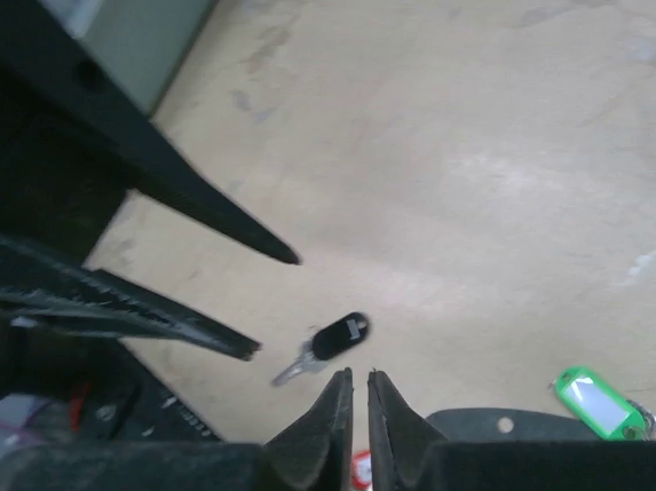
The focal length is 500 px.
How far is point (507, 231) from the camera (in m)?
0.306
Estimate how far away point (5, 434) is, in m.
0.523
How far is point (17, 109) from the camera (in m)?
0.140
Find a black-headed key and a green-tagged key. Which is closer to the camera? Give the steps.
Black-headed key: at (336, 339), depth ≈ 34.3 cm
Green-tagged key: at (595, 403), depth ≈ 25.1 cm
Comparison: 25.1 < 34.3
Answer: green-tagged key
